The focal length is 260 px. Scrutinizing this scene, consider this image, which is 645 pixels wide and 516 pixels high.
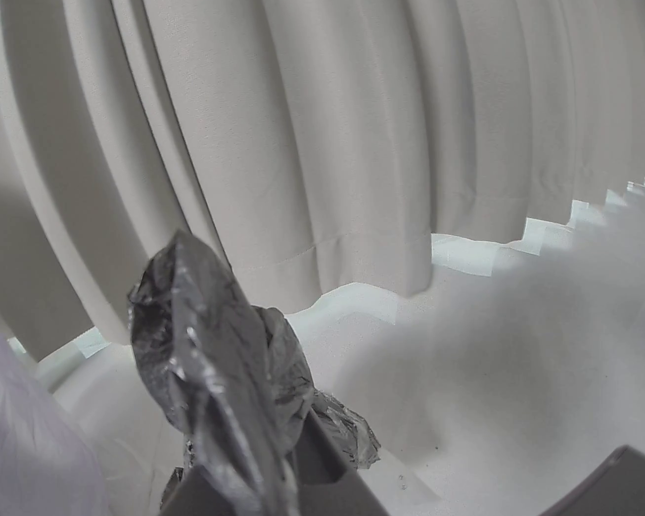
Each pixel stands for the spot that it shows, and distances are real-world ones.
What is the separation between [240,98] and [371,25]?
154mm

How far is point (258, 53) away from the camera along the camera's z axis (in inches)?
8.21

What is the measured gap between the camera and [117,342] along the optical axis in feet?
0.992

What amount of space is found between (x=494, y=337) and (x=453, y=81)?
34.1cm

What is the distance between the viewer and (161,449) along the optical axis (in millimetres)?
202

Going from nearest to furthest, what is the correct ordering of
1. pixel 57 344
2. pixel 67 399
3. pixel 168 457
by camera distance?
1. pixel 168 457
2. pixel 67 399
3. pixel 57 344

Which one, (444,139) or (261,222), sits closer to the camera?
(261,222)

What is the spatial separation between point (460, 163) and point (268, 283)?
1.112 ft

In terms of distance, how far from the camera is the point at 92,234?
0.246m

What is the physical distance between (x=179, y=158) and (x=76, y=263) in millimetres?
198

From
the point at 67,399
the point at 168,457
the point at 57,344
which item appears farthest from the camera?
the point at 57,344

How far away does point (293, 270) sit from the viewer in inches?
12.62

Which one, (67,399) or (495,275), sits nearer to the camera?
(67,399)

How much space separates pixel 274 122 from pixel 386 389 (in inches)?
12.09

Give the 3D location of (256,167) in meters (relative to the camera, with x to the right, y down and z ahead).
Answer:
(-0.066, -0.094, 0.252)

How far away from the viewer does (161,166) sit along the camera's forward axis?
230mm

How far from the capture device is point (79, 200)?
0.225 m

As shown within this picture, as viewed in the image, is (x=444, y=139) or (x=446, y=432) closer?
(x=446, y=432)

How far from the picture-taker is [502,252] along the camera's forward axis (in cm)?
45.1

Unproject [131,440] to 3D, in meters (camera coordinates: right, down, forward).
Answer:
(-0.210, 0.217, 0.206)

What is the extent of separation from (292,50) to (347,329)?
0.349 m

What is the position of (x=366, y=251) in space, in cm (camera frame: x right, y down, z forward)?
(6.0, -0.9, 35.2)

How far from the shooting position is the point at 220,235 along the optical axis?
11.20 inches
